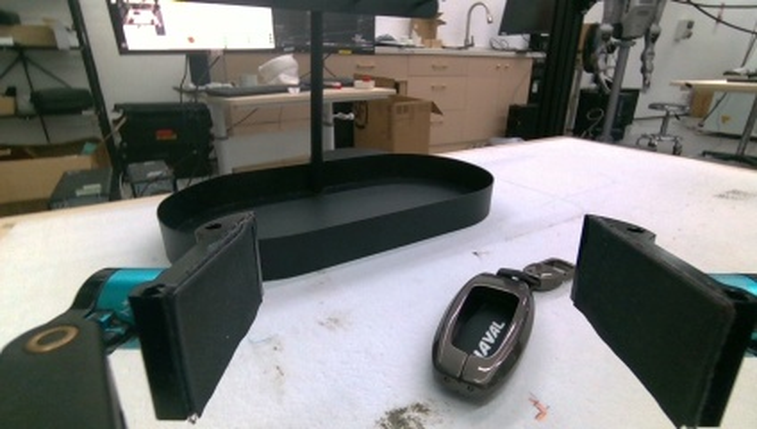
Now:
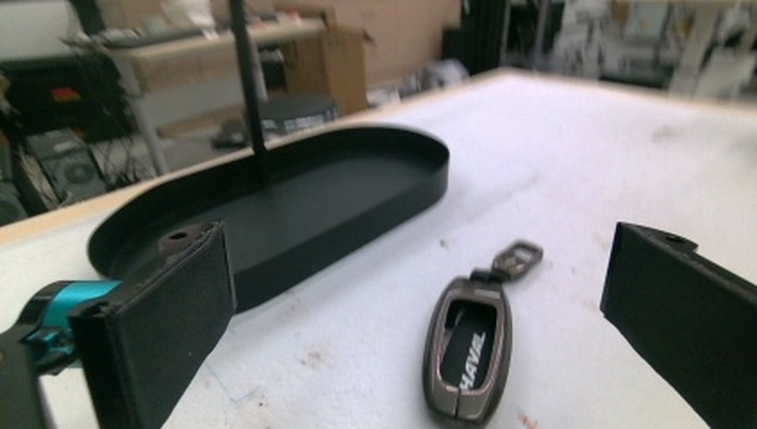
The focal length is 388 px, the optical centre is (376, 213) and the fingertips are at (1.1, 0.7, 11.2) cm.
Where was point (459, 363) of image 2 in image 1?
[473, 339]
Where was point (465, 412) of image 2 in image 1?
[470, 376]
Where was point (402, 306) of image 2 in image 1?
[426, 295]
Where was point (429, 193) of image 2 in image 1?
[470, 214]
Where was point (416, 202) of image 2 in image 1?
[456, 220]
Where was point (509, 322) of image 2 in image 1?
[530, 316]
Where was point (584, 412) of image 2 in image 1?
[603, 405]
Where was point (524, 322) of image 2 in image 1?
[548, 324]
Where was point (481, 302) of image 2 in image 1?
[502, 291]
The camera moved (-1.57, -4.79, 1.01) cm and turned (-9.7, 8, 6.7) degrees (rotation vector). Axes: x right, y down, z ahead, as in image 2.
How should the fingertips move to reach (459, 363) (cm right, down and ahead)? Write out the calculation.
Match in image 1: (473, 339)
Lens distortion: small
Corrected for the turn = (473, 339) rotated by (9.7, -8, -6.7) degrees = (424, 259)
Parallax in y = 259 − 363 = -104 px
Pixels from centre = 259 − 213 = 46 px
Depth = (focal length × move down − pixels from centre × move ahead) / parallax = (388 × (-4.79) − 46 × 1.01) / (-104) = (-1858.52 − 46.46) / (-104) = -1904.98 / (-104) = 18.3 cm
Right of the camera = (x − centre x) × depth / focal length = (459 − 376) × 18.3 / 388 = 3.9 cm
Down from the camera = (y − centre y) × depth / focal length = (363 − 213) × 18.3 / 388 = 7.1 cm
Offset = (right, down, depth) − fingertips = (3.9, 7.1, 18.3) − (1.1, 0.7, 11.2) = (2.8, 6.4, 7.1) cm
Between the fingers? no
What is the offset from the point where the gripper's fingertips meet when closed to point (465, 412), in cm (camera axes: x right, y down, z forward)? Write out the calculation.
Match in image 1: (470, 376)
Lens distortion: small
Corrected for the turn = (470, 376) rotated by (9.7, -8, -6.7) degrees = (424, 292)
Parallax in y = 292 − 412 = -120 px
Pixels from centre = 292 − 213 = 79 px
Depth = (focal length × move down − pixels from centre × move ahead) / parallax = (388 × (-4.79) − 79 × 1.01) / (-120) = (-1858.52 − 79.79) / (-120) = -1938.31 / (-120) = 16.2 cm
Right of the camera = (x − centre x) × depth / focal length = (465 − 376) × 16.2 / 388 = 3.7 cm
Down from the camera = (y − centre y) × depth / focal length = (412 − 213) × 16.2 / 388 = 8.3 cm
Offset = (right, down, depth) − fingertips = (3.7, 8.3, 16.2) − (1.1, 0.7, 11.2) = (2.6, 7.6, 5.0) cm
Between the fingers? no
